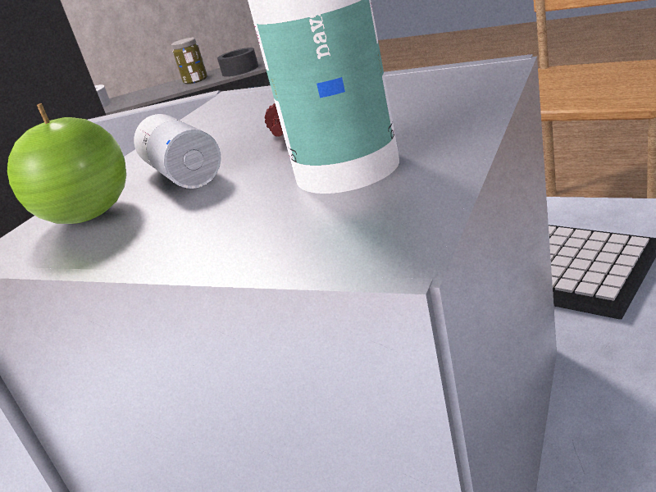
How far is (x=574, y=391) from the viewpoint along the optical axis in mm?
517

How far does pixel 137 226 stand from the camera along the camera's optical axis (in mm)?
332

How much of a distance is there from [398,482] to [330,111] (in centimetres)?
16.8

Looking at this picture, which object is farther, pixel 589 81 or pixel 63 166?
pixel 589 81

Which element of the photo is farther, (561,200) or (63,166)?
(561,200)

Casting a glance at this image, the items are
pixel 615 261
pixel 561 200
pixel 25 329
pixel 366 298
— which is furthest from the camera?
pixel 561 200

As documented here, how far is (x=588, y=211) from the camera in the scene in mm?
755

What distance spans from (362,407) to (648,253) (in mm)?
482

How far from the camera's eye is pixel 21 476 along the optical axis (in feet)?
1.307

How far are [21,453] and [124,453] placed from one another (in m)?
0.075

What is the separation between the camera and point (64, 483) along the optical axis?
40.6 centimetres

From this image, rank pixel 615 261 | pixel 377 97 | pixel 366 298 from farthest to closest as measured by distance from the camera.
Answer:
1. pixel 615 261
2. pixel 377 97
3. pixel 366 298

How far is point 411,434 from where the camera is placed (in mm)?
259

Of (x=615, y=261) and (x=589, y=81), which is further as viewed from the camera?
(x=589, y=81)

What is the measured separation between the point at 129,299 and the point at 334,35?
146 millimetres

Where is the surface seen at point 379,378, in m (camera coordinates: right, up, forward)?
(0.020, -0.052, 0.250)

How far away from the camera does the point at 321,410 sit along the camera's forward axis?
0.895 feet

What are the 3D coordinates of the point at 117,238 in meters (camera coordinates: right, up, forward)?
(-0.106, 0.004, 0.324)

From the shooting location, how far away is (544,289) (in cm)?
47.9

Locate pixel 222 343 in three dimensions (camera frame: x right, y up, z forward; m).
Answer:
(-0.045, -0.042, 0.275)

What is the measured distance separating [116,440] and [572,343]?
395 millimetres

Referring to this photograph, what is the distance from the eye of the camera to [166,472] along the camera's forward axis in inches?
13.77

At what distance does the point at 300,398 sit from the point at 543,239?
10.69 inches
